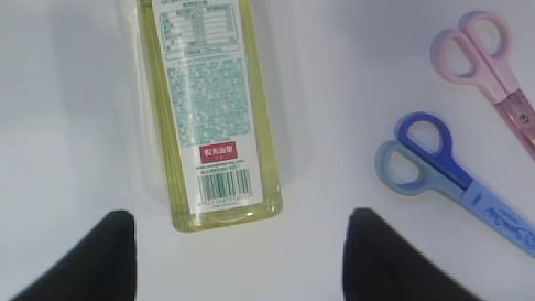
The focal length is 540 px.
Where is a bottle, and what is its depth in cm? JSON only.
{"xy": [194, 6], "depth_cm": 26.8}
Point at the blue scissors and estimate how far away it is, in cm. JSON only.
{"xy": [441, 174], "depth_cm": 33.2}
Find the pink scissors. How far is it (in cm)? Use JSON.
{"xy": [490, 73], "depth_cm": 34.1}
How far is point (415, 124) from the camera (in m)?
0.338
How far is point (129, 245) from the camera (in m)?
0.113
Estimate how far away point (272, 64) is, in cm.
33.3
